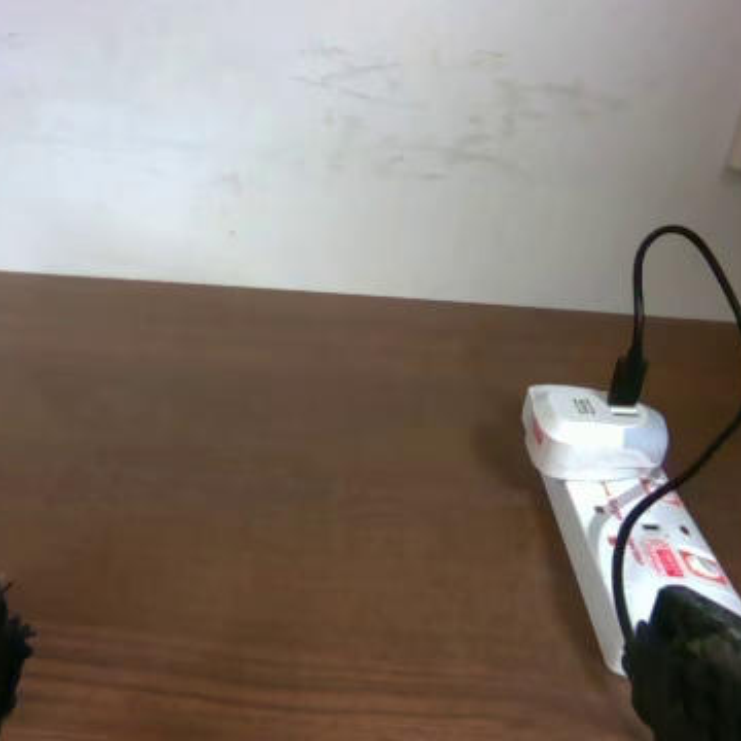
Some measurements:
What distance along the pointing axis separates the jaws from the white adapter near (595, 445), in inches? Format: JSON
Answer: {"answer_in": 9.0}
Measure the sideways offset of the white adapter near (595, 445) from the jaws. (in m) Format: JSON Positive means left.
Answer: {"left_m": -0.136}
